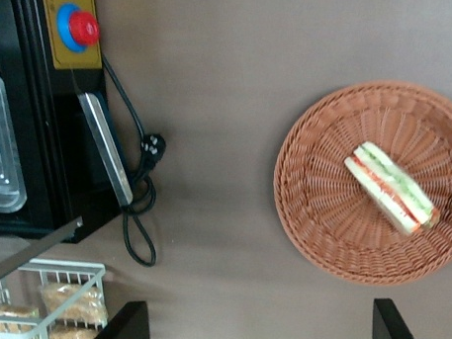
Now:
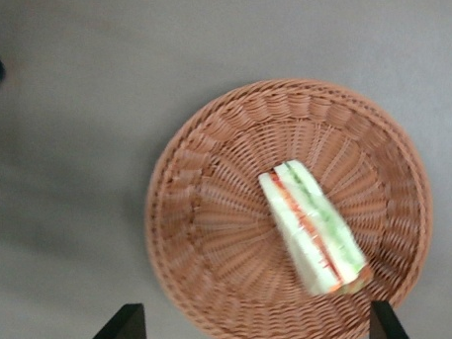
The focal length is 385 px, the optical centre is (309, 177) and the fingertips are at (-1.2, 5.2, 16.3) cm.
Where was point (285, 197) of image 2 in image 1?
[366, 172]
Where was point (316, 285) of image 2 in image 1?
[403, 229]
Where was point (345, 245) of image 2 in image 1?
[416, 196]
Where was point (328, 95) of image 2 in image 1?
[377, 90]
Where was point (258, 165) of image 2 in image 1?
[342, 152]
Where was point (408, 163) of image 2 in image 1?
out of view
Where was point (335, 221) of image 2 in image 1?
[406, 181]
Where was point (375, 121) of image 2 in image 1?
[418, 97]
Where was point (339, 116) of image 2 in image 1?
[390, 100]
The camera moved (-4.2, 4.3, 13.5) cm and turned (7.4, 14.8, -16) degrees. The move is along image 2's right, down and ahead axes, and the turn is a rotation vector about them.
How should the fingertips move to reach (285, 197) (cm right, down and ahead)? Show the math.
Same point in image 1: (366, 172)
Lens distortion: small
With the camera's turn undone = (366, 172) rotated by (-7.4, -14.8, 16) degrees = (259, 224)
Shift in y = 224 − 197 = 27 px
Pixels from centre = 224 − 177 = 47 px
Depth = (focal length × move down − pixels from centre × move ahead) / shift = (385 × 4.3 − 47 × 13.5) / 27 = (1655.5 − 634.5) / 27 = 1021 / 27 = 37.8 cm
Right of the camera = (x − centre x) × depth / focal length = (285 − 309) × 37.8 / 385 = -2.4 cm
Down from the camera = (y − centre y) × depth / focal length = (197 − 177) × 37.8 / 385 = 2.0 cm
Offset = (right, down, depth) − fingertips = (-2.4, 2.0, 37.8) − (-1.2, 5.2, 16.3) = (-1.2, -3.2, 21.5) cm
Between the fingers? no
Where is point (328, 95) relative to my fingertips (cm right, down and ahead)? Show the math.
Same point in image 1: (377, 90)
Lens distortion: small
With the camera's turn undone = (377, 90) rotated by (-7.4, -14.8, 16) degrees = (291, 149)
Shift in y = 149 − 95 = 54 px
Pixels from centre = 149 − 177 = -28 px
Depth = (focal length × move down − pixels from centre × move ahead) / shift = (385 × 4.3 − (-28) × 13.5) / 54 = (1655.5 − (-378)) / 54 = 2033.5 / 54 = 37.7 cm
Right of the camera = (x − centre x) × depth / focal length = (328 − 309) × 37.7 / 385 = 1.9 cm
Down from the camera = (y − centre y) × depth / focal length = (95 − 177) × 37.7 / 385 = -8.0 cm
Offset = (right, down, depth) − fingertips = (1.9, -8.0, 37.7) − (-1.2, 5.2, 16.3) = (3.1, -13.2, 21.4) cm
Between the fingers? no
